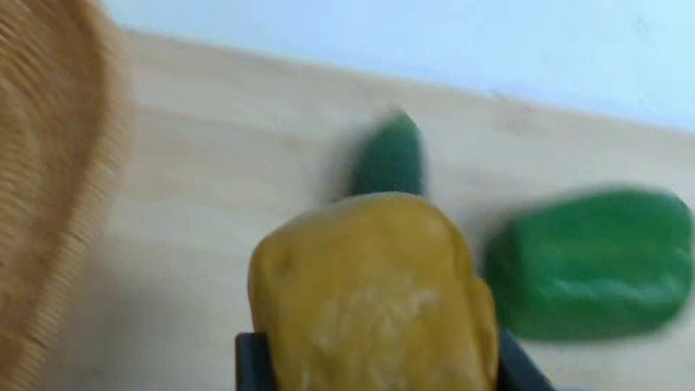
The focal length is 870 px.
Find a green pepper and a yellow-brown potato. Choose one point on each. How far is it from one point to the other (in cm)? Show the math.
Green pepper: at (594, 262), depth ≈ 39.2 cm
Yellow-brown potato: at (384, 336), depth ≈ 16.9 cm
Offset across the image ≈ 13.3 cm
Depth offset = 39.2 − 16.9 = 22.3 cm
Distance = √(offset across the image² + depth offset²) = √(13.3² + 22.3²) = 26.0 cm
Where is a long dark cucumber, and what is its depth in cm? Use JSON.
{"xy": [393, 154], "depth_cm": 44.5}
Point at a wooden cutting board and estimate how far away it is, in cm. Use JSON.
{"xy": [188, 220], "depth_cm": 44.4}
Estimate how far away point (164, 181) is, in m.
0.452
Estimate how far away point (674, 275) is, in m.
0.390
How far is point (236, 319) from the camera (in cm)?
42.4
